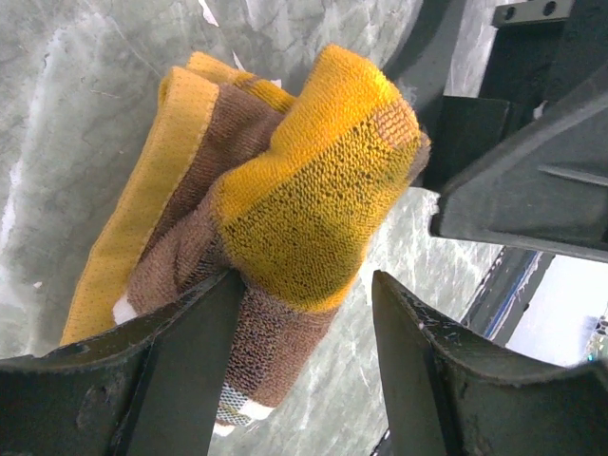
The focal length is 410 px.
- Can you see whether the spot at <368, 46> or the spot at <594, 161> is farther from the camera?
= spot at <368, 46>
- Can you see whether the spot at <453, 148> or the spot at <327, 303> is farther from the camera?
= spot at <453, 148>
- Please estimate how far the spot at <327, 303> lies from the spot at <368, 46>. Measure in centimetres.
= 13.7
